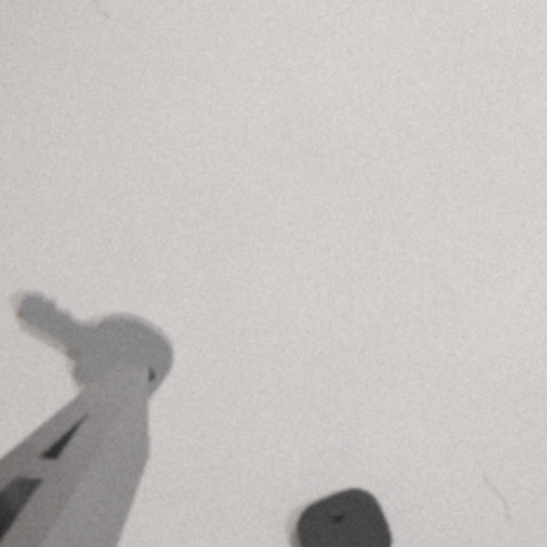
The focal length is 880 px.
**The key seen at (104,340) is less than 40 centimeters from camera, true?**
yes

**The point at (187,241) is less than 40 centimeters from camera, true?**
yes

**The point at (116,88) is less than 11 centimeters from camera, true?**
no

